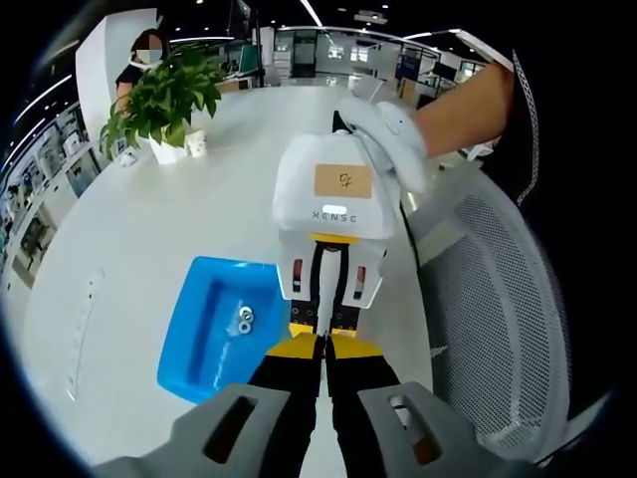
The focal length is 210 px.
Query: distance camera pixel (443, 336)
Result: 9.5 inches
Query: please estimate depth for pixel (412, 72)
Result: 141.3 inches
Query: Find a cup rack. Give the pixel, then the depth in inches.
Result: Can't see any cup rack
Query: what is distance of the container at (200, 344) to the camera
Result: 8.0 inches
